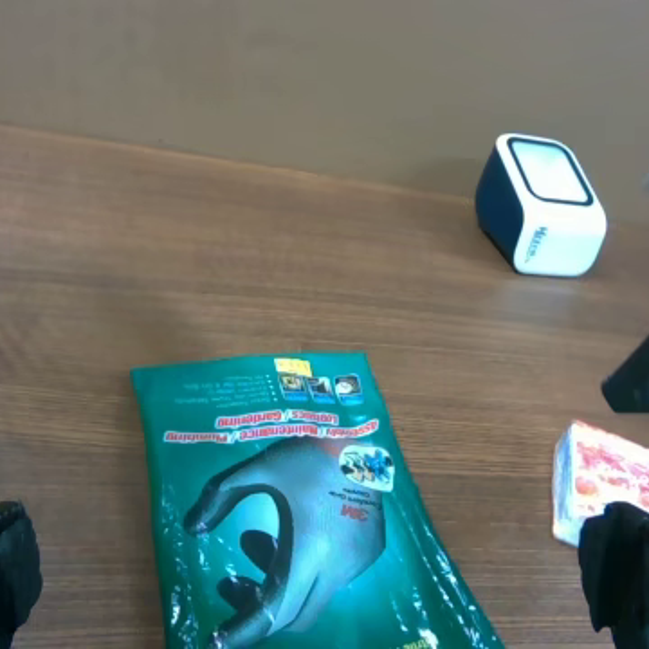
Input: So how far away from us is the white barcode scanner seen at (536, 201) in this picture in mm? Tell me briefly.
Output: About 509 millimetres from the camera.
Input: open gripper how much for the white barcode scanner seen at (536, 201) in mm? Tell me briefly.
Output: Best guess: 114 millimetres.
